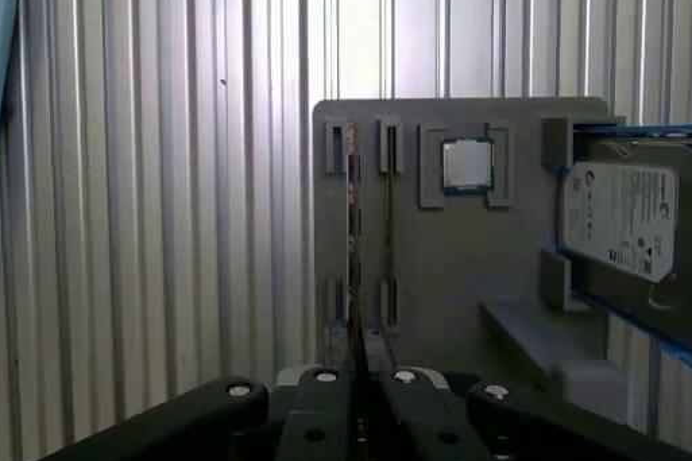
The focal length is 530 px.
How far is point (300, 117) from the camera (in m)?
0.379
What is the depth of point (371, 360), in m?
0.127
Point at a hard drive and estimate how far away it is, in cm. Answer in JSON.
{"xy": [652, 223], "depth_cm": 27.0}
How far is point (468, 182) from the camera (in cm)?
36.1
